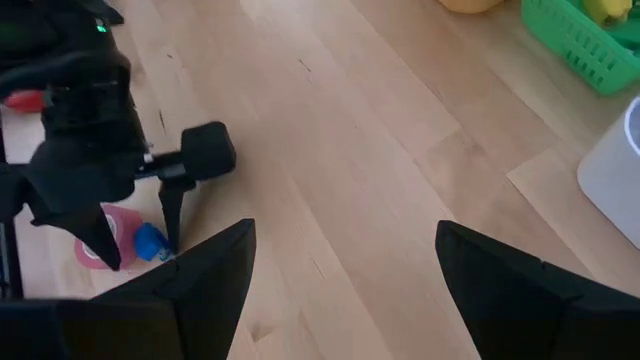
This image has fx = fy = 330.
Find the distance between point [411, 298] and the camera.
0.237m
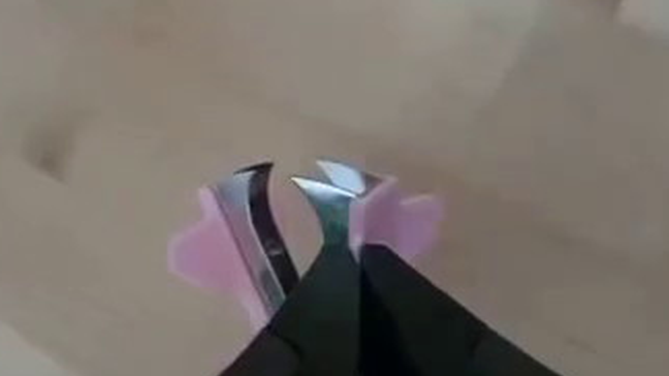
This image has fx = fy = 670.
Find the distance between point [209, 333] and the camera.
0.173m
